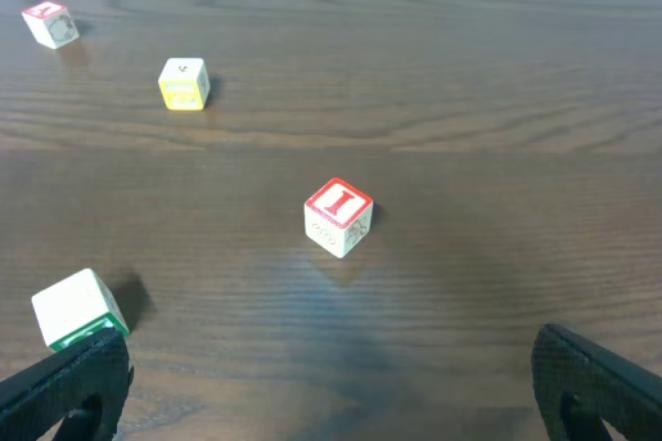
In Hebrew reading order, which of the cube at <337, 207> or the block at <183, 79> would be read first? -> The cube
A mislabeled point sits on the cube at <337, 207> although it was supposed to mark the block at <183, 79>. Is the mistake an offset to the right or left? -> Right
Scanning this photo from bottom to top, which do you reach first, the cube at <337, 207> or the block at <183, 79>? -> The cube
